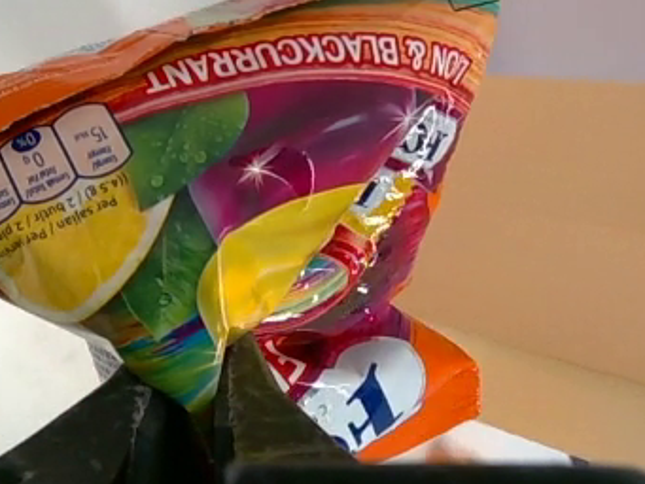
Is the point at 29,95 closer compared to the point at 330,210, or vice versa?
the point at 29,95

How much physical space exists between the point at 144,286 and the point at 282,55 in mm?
41

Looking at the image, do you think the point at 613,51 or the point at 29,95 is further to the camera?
the point at 613,51

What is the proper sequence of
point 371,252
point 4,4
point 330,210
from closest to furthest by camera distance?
point 330,210 < point 371,252 < point 4,4

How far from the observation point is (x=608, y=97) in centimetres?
30.5

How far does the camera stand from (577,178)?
0.297m

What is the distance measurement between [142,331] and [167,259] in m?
0.011

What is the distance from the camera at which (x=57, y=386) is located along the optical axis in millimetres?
328

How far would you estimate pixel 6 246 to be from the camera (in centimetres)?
9.8

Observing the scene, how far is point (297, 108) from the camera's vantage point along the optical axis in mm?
114

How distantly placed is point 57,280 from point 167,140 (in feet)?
0.083

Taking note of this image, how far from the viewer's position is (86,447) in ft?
0.269

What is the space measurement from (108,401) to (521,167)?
24.3 cm

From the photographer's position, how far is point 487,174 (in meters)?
0.316

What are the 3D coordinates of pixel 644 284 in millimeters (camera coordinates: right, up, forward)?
(110, -15, 270)

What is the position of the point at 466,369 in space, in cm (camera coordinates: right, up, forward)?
(3.7, -3.3, 19.8)

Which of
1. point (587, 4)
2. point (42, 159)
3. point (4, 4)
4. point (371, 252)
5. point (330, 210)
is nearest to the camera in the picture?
point (42, 159)

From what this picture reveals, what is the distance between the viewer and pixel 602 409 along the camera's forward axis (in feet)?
0.974

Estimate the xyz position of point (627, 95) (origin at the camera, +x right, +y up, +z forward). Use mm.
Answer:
(116, 56, 301)

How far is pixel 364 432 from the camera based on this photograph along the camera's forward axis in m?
0.173

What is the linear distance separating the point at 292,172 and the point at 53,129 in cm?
3.6

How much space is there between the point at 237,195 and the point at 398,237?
4.6 centimetres

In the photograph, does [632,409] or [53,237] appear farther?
[632,409]
